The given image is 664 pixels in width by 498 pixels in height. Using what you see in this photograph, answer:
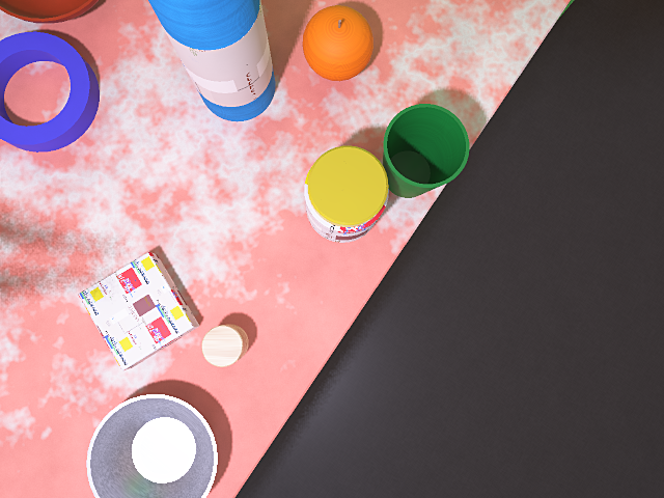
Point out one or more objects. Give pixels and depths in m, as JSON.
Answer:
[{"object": "jar", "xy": [346, 193], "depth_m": 0.433}, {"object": "box", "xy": [138, 310], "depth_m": 0.489}, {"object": "cup", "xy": [423, 149], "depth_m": 0.524}]

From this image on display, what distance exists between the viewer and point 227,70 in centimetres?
42.5

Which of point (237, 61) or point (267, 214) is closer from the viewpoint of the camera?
point (237, 61)

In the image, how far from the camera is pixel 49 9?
21.31 inches

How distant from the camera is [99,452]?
1.551 feet

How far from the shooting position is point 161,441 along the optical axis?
0.499 meters

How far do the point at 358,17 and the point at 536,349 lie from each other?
1.020m

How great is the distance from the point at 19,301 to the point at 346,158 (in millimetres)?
342

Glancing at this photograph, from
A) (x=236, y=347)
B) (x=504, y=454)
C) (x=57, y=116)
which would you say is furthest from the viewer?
(x=504, y=454)

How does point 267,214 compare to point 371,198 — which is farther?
point 267,214

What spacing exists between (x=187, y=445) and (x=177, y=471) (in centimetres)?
2.4

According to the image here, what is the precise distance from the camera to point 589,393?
1.275 metres

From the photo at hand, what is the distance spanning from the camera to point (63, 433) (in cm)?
50.2

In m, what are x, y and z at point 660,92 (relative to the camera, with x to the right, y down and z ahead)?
(0.831, -0.395, 1.363)

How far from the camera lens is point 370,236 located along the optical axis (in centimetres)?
53.0

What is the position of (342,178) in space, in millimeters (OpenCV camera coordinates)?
(9, -56, 434)

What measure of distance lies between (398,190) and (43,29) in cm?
39.4

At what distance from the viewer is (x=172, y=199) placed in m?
0.528
